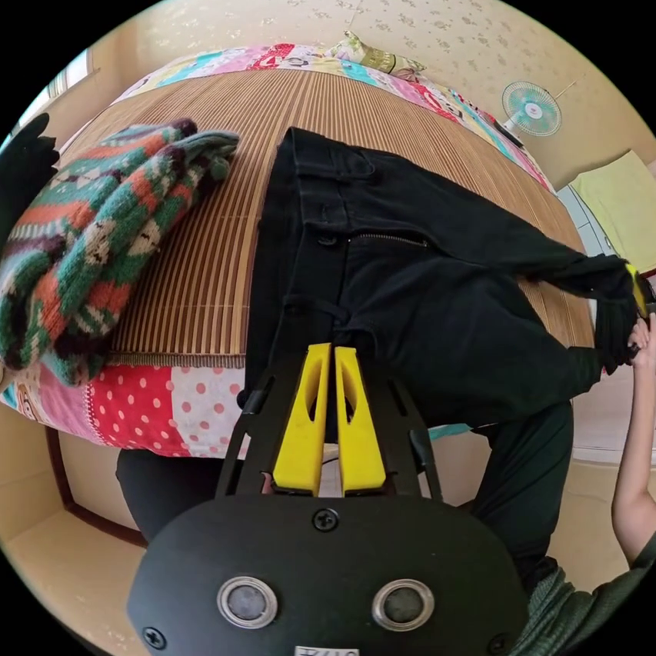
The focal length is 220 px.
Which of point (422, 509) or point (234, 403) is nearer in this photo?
point (422, 509)

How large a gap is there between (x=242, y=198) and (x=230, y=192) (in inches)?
0.91

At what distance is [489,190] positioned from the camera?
1.490 feet

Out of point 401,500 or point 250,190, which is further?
point 250,190

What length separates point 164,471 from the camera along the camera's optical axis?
18.7 cm

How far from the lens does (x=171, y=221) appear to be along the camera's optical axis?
177 mm

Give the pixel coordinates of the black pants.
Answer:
(424, 298)

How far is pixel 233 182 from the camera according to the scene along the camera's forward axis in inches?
10.26

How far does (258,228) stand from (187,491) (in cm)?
34.0

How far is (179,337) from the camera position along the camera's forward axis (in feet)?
0.640

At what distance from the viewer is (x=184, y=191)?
179mm

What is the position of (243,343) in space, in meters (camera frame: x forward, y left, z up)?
(0.208, 0.085, -0.014)

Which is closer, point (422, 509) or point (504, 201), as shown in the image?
point (422, 509)

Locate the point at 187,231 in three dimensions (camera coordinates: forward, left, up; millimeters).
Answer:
(229, 177, 126)

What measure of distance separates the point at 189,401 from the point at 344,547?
0.207 m

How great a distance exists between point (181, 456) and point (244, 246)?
26.1 cm

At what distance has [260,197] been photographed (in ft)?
0.860

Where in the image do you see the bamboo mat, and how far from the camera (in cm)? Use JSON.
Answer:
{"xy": [217, 251], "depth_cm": 22.9}

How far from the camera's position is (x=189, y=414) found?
182 millimetres
